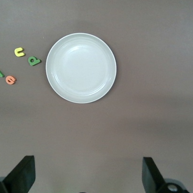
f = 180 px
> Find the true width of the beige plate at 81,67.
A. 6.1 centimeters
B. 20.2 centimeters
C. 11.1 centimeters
B
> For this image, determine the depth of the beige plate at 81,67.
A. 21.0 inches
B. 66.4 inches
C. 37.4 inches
A
